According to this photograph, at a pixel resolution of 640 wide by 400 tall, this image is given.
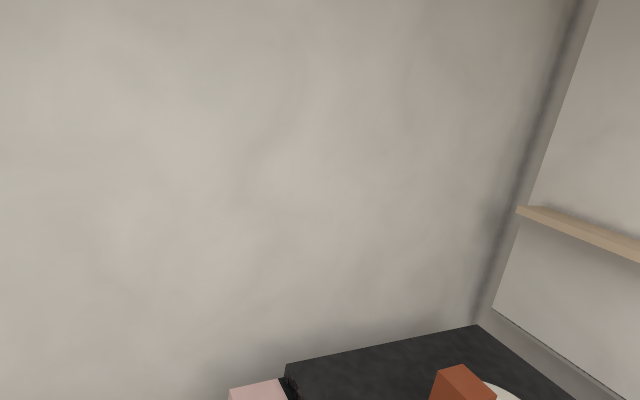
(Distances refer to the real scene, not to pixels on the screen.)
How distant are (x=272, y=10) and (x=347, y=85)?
31.0cm

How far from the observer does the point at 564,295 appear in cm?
142.2

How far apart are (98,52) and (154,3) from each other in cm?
17.1

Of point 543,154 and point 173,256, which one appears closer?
point 173,256

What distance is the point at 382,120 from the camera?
1.271 m

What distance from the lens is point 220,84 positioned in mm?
999

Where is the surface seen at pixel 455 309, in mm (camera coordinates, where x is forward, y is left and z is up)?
(1834, -662, -535)

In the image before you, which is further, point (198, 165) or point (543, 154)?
point (543, 154)

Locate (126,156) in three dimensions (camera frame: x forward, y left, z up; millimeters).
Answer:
(955, 492, 111)

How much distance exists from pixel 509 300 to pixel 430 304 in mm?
331

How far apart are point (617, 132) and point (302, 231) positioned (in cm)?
112.7

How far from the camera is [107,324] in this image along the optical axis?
42.42 inches

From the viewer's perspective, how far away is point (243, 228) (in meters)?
1.171

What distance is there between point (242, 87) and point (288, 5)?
25.1 cm

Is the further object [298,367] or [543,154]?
[543,154]

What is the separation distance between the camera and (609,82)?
1304 millimetres

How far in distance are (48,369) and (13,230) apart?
0.425m

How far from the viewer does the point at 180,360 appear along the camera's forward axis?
1.227 m

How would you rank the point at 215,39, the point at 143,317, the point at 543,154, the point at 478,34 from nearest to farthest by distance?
the point at 215,39
the point at 143,317
the point at 478,34
the point at 543,154

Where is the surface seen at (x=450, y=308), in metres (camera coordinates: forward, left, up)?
(1.812, -0.630, -0.524)

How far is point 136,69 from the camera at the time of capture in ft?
2.959

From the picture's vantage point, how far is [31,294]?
962mm

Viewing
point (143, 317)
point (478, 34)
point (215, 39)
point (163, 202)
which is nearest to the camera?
point (215, 39)
